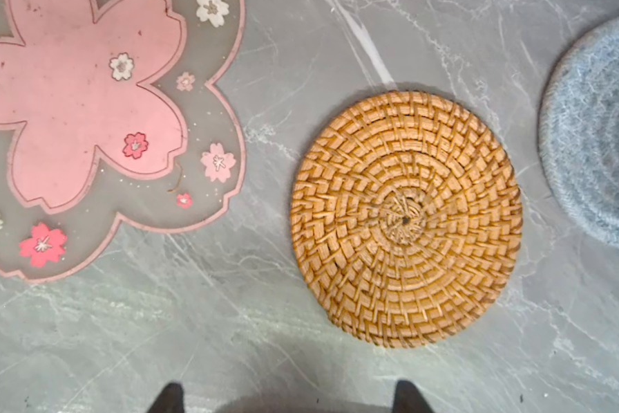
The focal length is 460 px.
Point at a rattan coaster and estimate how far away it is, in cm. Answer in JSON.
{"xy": [405, 191], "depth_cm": 21.0}
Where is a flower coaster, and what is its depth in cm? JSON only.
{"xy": [45, 78], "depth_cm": 19.7}
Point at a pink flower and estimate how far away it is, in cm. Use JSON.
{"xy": [41, 248], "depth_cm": 19.7}
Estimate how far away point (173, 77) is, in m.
0.203
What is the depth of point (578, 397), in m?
0.224
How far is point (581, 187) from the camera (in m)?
0.223
